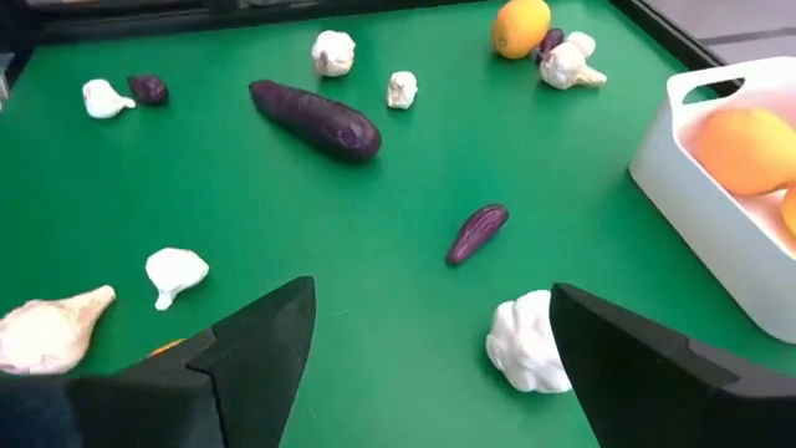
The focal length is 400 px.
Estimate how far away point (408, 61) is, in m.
0.450
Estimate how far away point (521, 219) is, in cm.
31.9
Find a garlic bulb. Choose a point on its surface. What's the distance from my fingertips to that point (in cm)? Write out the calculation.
Where the fingertips would meet: at (439, 294), depth ~ 10.9 cm
Garlic bulb: at (529, 342), depth ~ 21.5 cm
Forward = object depth - fingertip depth = 21.5 - 10.9 = 10.6 cm
Right of the fingertips ~ 5.9 cm
Down from the fingertips ~ 4.4 cm
Distance = sqrt(forward**2 + right**2 + down**2) = sqrt(10.6**2 + 5.9**2 + 4.4**2) = 12.9 cm
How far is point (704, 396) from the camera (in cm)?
6.0
